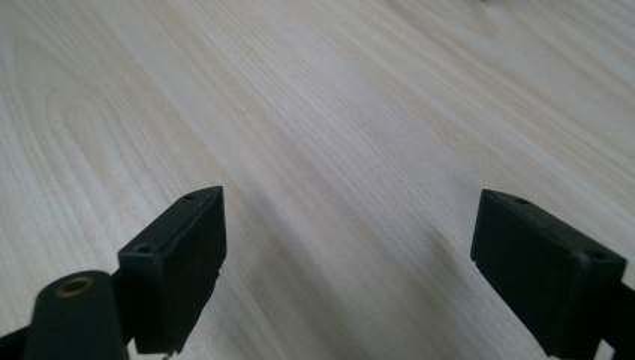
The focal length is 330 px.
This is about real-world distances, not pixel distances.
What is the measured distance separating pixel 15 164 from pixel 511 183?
198 millimetres

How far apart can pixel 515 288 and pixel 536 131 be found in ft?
0.267

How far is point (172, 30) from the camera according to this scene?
153 millimetres

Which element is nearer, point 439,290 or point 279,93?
point 439,290

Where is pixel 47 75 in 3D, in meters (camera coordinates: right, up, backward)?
(-0.122, 0.047, -0.146)

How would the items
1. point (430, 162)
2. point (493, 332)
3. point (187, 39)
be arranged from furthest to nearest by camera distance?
point (187, 39) → point (430, 162) → point (493, 332)

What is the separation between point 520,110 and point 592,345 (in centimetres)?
9.8

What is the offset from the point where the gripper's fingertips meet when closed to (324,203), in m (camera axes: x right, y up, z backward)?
(-0.006, -0.002, -0.011)

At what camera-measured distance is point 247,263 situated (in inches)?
4.61

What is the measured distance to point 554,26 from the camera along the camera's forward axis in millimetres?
148

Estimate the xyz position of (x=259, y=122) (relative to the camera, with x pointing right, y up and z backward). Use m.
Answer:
(-0.024, 0.024, -0.136)

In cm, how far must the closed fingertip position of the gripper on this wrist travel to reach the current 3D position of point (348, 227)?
1.4

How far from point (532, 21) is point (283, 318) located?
0.168 metres

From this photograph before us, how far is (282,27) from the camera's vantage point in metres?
0.152

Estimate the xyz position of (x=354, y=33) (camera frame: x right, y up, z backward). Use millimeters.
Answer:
(17, 67, -150)

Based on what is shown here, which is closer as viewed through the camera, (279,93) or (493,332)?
(493,332)

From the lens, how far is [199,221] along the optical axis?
7.5 centimetres

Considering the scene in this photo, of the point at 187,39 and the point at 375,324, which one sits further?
the point at 187,39

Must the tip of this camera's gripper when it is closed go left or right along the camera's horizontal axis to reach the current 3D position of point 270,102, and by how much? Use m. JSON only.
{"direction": "left", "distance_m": 0.029}

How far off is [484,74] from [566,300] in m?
0.106

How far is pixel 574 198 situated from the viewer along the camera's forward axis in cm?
12.1

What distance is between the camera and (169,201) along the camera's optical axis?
0.411 ft

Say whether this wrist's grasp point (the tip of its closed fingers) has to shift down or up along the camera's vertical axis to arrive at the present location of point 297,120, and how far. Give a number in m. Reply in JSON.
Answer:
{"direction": "up", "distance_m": 0.031}

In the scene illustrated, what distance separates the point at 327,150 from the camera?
13.1 cm

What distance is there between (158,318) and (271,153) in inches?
3.10

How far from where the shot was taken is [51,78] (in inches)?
5.74

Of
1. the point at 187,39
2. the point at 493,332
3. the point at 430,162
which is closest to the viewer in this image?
the point at 493,332
